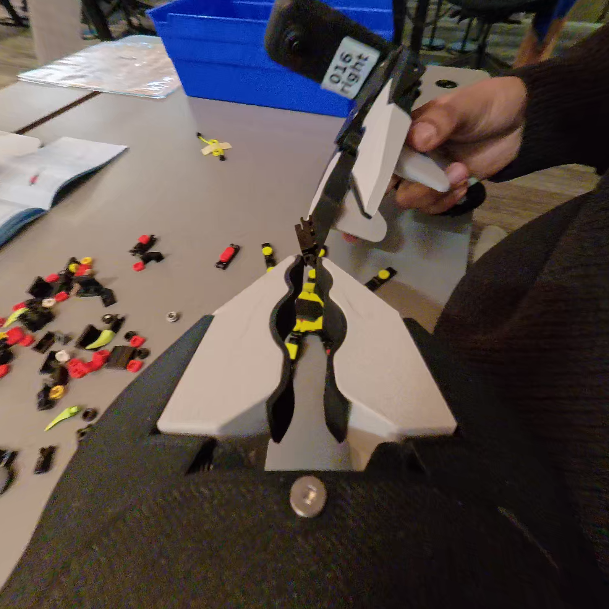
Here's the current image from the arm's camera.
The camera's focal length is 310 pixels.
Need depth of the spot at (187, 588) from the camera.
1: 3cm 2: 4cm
2
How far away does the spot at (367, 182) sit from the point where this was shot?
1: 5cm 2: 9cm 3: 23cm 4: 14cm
4
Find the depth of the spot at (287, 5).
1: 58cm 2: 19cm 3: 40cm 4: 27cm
2
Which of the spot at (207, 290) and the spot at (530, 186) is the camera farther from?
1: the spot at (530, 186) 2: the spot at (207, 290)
1
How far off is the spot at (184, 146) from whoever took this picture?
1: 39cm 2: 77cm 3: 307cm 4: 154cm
1
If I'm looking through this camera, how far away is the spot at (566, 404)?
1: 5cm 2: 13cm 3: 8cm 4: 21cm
2
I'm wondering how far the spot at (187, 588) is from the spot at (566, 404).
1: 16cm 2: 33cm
1
